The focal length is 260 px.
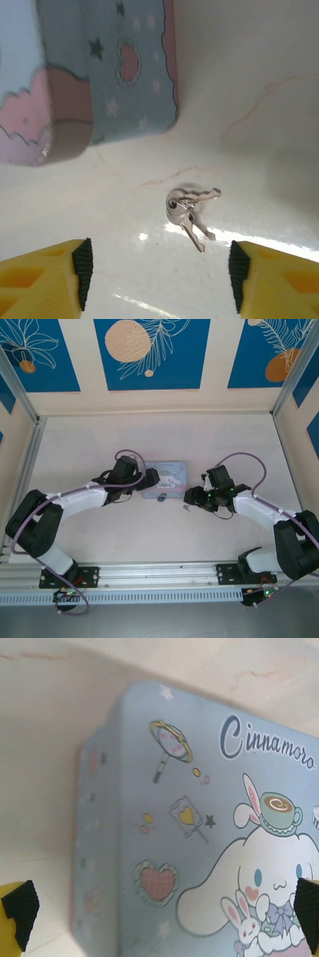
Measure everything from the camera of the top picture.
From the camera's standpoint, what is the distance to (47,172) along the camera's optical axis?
205 mm

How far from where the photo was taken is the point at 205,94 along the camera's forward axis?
12.1 cm

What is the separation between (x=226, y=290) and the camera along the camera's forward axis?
135 millimetres

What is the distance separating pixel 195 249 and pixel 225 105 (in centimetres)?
7.7

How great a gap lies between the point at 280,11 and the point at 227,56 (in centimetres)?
2.5

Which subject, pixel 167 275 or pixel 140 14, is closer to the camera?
pixel 140 14

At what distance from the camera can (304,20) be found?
95 millimetres

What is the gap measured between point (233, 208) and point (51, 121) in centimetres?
9.0

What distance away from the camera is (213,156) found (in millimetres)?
125

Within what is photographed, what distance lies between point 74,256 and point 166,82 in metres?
0.082

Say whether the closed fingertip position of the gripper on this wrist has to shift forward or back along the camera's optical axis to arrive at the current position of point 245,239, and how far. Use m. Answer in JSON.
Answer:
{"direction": "forward", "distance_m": 0.030}

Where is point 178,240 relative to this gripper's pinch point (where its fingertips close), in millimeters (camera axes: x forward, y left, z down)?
(52, -10, 11)

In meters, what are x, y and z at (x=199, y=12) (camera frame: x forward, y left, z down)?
(0.116, -0.018, -0.066)

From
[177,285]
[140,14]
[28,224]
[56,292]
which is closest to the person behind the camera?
[56,292]

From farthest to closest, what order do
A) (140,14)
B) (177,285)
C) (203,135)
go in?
(177,285) → (203,135) → (140,14)

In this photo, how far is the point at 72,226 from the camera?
0.199m

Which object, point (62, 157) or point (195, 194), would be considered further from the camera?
point (195, 194)

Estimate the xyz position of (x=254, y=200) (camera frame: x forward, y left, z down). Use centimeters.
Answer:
(11.8, -4.3, 1.8)

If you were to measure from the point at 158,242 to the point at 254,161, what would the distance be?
0.076 meters

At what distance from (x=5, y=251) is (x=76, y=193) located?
15.7cm

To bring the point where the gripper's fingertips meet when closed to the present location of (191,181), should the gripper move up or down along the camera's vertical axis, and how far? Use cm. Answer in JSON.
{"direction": "up", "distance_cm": 2.3}

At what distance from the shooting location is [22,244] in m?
0.253

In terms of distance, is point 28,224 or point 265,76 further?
point 28,224

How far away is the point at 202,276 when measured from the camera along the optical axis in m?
0.141

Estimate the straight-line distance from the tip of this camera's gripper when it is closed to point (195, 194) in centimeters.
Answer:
4.7

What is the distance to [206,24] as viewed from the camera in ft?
0.378

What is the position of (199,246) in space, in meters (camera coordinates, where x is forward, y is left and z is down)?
(0.139, -0.021, 0.046)
